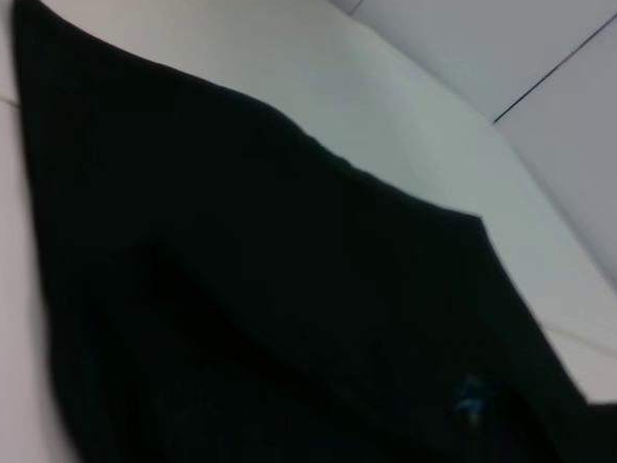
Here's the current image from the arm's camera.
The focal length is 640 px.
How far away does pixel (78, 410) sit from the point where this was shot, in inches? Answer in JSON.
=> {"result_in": 9.1}
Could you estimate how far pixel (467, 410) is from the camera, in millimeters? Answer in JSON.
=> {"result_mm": 416}
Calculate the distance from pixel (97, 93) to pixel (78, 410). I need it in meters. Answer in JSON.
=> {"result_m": 0.199}
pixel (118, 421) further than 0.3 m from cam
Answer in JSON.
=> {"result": false}
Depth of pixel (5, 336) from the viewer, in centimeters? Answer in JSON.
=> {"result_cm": 23.2}
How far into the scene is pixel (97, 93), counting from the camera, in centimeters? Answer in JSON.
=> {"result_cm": 36.4}
